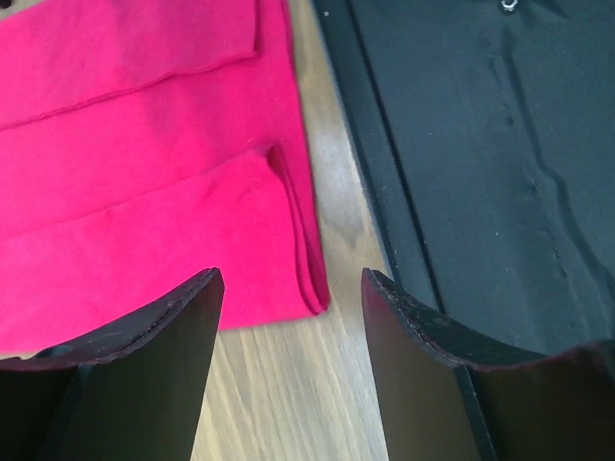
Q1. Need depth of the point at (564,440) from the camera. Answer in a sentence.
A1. The point at (564,440) is at a depth of 39 mm.

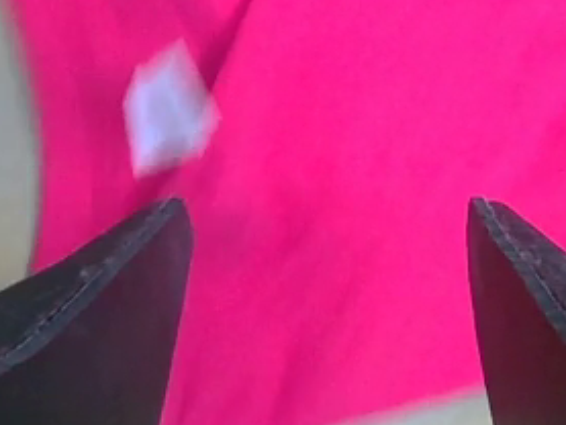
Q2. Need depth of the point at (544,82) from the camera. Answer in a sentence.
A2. The point at (544,82) is at a depth of 313 mm.

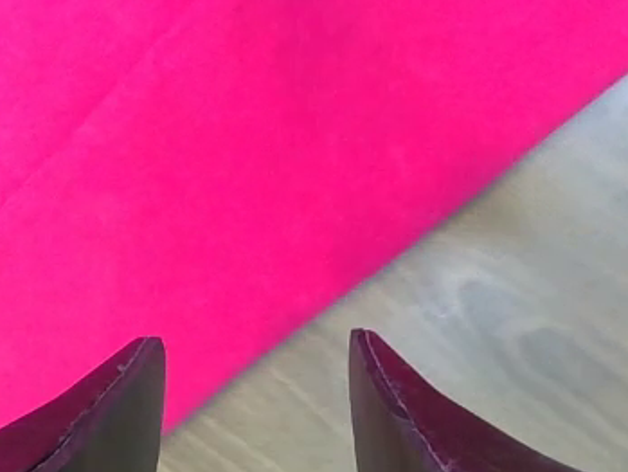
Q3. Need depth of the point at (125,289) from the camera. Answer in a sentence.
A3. The point at (125,289) is at a depth of 223 mm.

